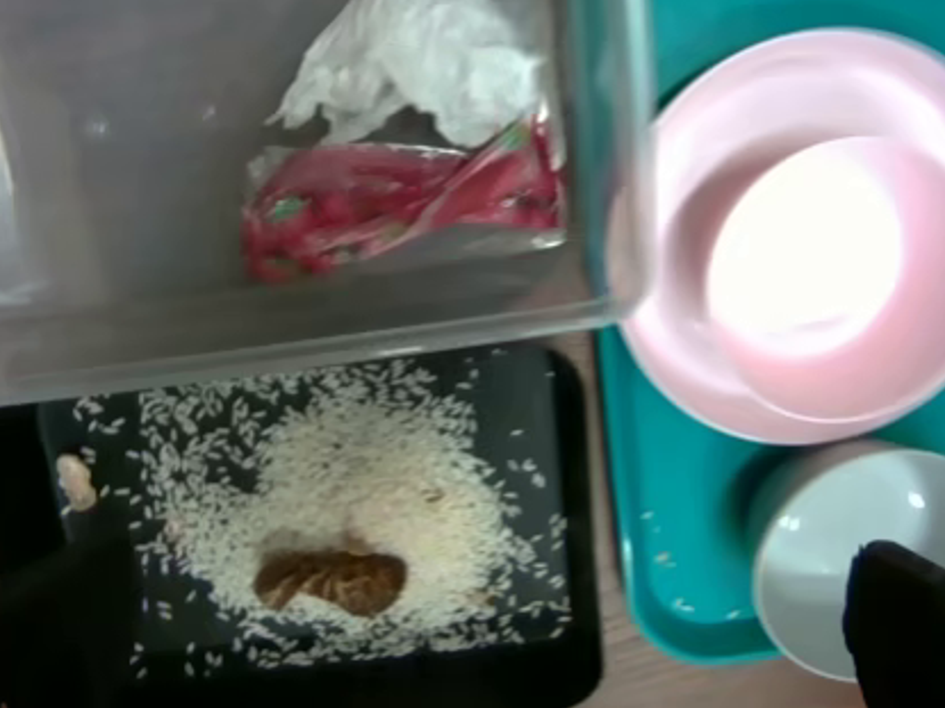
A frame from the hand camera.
how much left or right till im lined up with the brown scrap
In cm, please. No need to be exact. Answer in a sentence.

It comes to 8cm left.

How far ahead of your fingertips is the red foil wrapper, counting only the way the gripper faces? In cm, please. No need to be exact. Answer in a sentence.

The red foil wrapper is 23cm ahead.

What is the two-direction offset between the gripper axis and the white napkin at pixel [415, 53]? In cm, please. No need to be exact. Answer in a sentence.

That's 3cm left and 3cm up.

how far left or right do the fingers have to go to be in line with the red foil wrapper
In cm, please. No need to be exact. Answer in a sentence.

My estimate is 4cm left.

Looking down the gripper's axis, how far ahead of the tips is the white napkin? In cm, please. No need to be exact. Tell me briefly.

Something like 23cm.

Along the tool's pointing axis, how far past the tip is the brown scrap? In cm, please. No need to be exact. Tell me briefly.

The brown scrap: 19cm.

